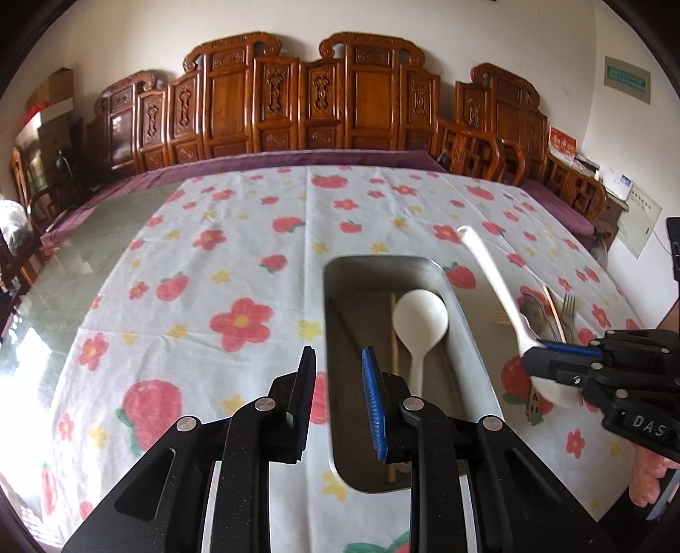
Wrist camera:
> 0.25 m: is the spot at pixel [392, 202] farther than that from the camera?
Yep.
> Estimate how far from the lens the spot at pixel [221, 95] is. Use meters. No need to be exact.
0.92 m.
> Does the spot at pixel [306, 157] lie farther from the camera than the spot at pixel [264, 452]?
Yep.
